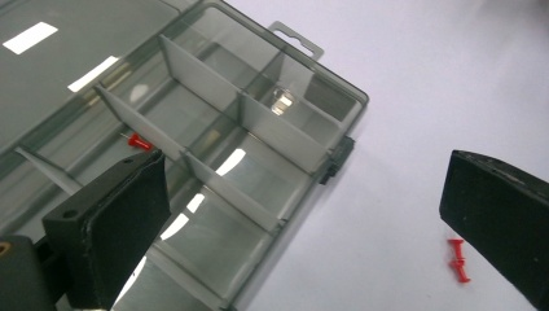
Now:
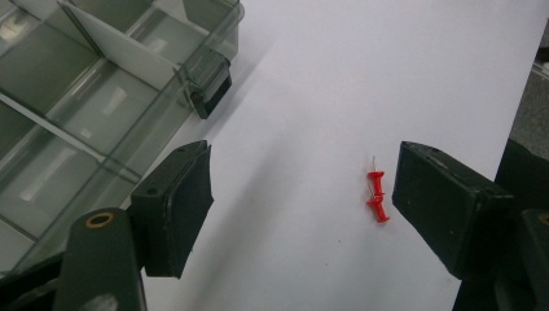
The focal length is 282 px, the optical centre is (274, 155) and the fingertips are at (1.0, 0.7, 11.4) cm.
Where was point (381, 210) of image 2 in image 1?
[463, 273]
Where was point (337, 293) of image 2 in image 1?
out of view
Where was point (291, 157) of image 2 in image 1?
[386, 220]
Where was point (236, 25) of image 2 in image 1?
[360, 116]
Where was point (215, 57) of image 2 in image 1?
[347, 141]
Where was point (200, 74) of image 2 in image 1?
[337, 155]
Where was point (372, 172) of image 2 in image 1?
[452, 239]
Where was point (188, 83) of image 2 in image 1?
[330, 162]
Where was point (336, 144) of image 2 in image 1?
[421, 211]
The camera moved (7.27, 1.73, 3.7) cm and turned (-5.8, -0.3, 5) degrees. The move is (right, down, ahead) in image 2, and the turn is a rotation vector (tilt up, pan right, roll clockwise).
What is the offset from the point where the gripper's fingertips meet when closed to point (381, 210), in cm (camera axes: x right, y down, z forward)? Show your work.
In image 1: (463, 273)
Lens distortion: small
Corrected for the turn = (463, 273) rotated by (5.8, 0.3, -5) degrees = (467, 225)
Parallax in x = 467 - 381 = 86 px
Pixels from centre = 467 - 274 = 193 px
Depth = (focal length * move right - pixels from centre * move ahead) / parallax = (282 * 7.27 - 193 * 3.7) / 86 = (2050.14 - 714.1) / 86 = 1336.04 / 86 = 15.5 cm
Right of the camera = (x - centre x) * depth / focal length = (381 - 274) * 15.5 / 282 = 5.9 cm
Down from the camera = (y - centre y) * depth / focal length = (210 - 155) * 15.5 / 282 = 3.0 cm
From the fingertips = (right, down, depth) - fingertips = (5.9, 3.0, 15.5) - (1.0, 0.7, 11.4) = (4.9, 2.3, 4.1) cm
Between the fingers? no
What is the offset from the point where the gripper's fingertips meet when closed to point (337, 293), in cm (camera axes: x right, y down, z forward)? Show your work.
In image 1: out of view, so can't triangulate
Depth by eye ~ 14.4 cm
Right of the camera = (x - centre x) * depth / focal length = (337 - 274) * 14.4 / 282 = 3.2 cm
Down from the camera = (y - centre y) * depth / focal length = (293 - 155) * 14.4 / 282 = 7.0 cm
From the fingertips = (right, down, depth) - fingertips = (3.2, 7.0, 14.4) - (1.0, 0.7, 11.4) = (2.2, 6.3, 3.0) cm
Between the fingers? no
